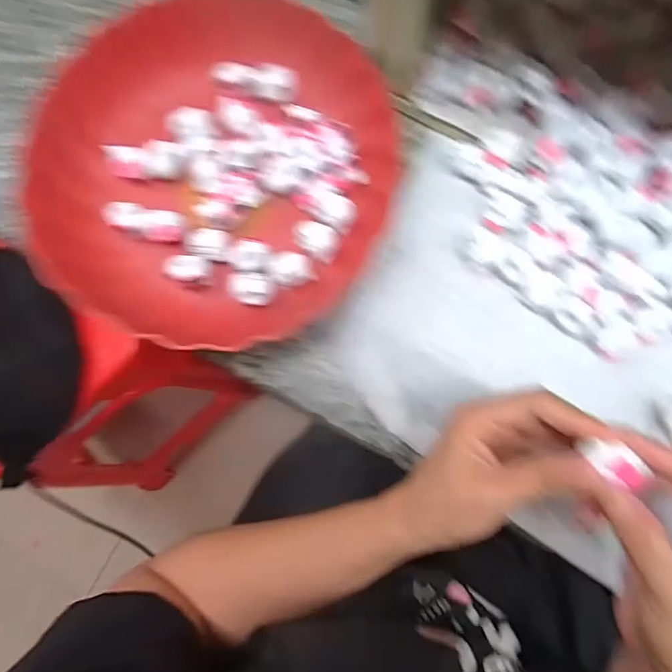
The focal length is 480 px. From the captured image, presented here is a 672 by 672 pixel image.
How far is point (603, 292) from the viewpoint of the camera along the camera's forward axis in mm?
304

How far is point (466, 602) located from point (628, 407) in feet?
0.57

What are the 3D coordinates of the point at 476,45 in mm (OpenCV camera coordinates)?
(94, -192, 318)

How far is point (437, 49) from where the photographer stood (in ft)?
1.06

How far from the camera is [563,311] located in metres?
0.31

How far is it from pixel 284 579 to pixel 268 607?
0.02m

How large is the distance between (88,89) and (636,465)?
0.41 metres

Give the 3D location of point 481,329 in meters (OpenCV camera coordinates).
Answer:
(0.102, -0.004, 0.332)

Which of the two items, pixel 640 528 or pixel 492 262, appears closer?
pixel 640 528

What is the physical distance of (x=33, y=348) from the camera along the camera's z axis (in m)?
0.66

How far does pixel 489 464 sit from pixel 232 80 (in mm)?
313

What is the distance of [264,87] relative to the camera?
0.36 m

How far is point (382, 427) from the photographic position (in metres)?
0.32

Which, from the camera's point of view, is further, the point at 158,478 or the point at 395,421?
the point at 158,478

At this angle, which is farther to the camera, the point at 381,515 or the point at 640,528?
the point at 381,515

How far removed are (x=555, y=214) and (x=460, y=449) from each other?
0.18 m

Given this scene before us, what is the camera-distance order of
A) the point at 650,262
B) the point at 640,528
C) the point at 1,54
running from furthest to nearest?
the point at 1,54
the point at 650,262
the point at 640,528

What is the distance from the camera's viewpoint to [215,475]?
1.17 metres

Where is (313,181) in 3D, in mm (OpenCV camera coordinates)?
(-15, -106, 332)

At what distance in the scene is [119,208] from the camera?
347 millimetres

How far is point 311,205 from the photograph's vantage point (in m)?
0.33

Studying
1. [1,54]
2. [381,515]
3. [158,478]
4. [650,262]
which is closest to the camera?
[381,515]

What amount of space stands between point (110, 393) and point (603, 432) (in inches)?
24.36
